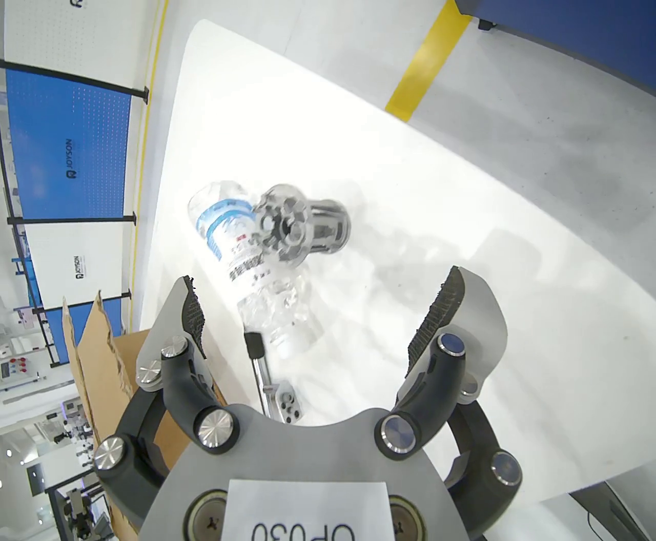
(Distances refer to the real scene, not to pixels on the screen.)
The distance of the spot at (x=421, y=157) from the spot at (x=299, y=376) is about twenty-four centimetres.
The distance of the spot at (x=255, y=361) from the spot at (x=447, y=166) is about twenty-seven centimetres.
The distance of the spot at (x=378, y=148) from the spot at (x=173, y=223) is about forty centimetres.
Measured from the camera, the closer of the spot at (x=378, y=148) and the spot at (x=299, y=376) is the spot at (x=378, y=148).
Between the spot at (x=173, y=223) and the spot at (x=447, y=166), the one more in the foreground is the spot at (x=447, y=166).
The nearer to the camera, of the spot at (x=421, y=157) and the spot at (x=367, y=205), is the spot at (x=421, y=157).
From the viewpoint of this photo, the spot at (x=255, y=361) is twenty-nine centimetres away.
